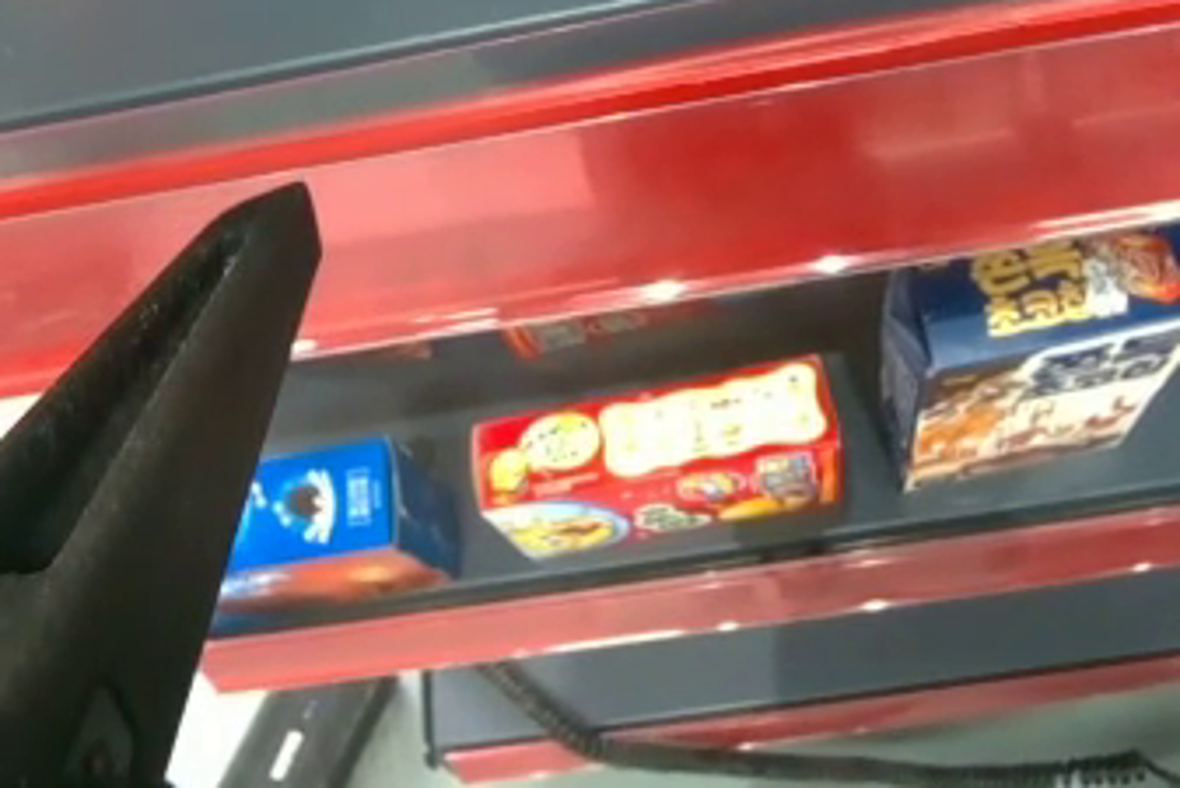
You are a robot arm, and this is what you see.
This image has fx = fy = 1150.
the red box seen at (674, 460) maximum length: 5.7 inches
